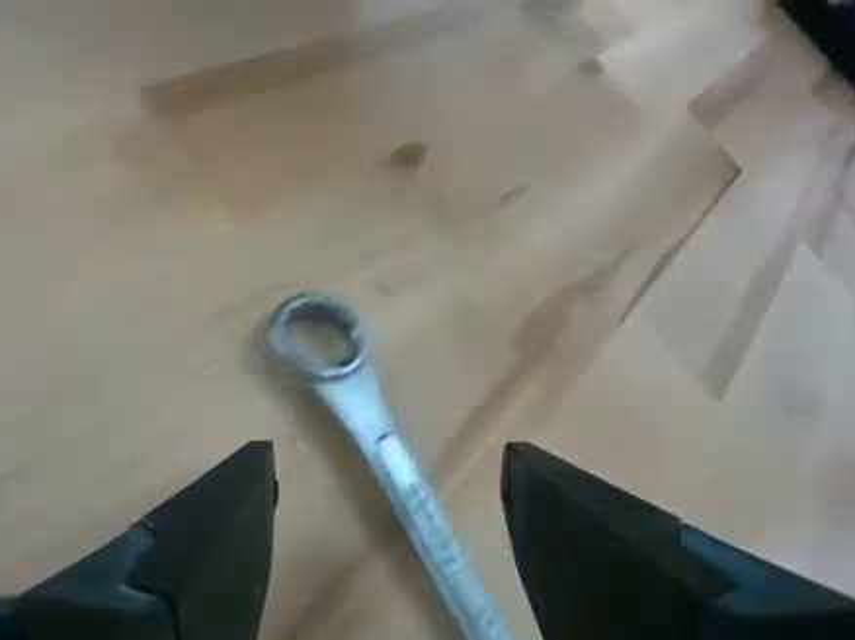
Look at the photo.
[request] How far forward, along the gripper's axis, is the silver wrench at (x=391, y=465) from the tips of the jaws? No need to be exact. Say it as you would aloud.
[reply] three centimetres
